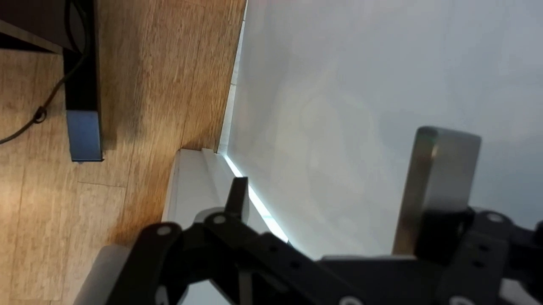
### From the viewpoint of this shot, is the silver lever handle located at (453, 169) under 3.4 in away?
no

### For this image, determine the depth of the wood-plank floor located at (169, 84). Report lengths in inches.
41.2

### How far into the scene is the surface at (426, 292), counting from the camera, in inches?
3.2

### Along the viewing direction, how far away is the surface at (430, 276), in inches?
3.5

### Distance of the surface at (25, 259) from camera < 100 in?
yes

### Tell me how far it is between the surface at (23, 153) and the silver lever handle located at (453, 169). Report lengths in inches.
47.7

### From the camera's point of view, is the surface at (166, 184) more than 20 in away?
yes

